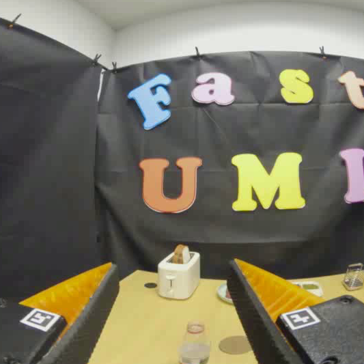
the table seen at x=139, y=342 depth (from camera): 18 inches.
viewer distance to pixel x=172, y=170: 42 inches.
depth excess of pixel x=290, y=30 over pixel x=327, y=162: 11 inches.
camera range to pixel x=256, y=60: 42 inches.
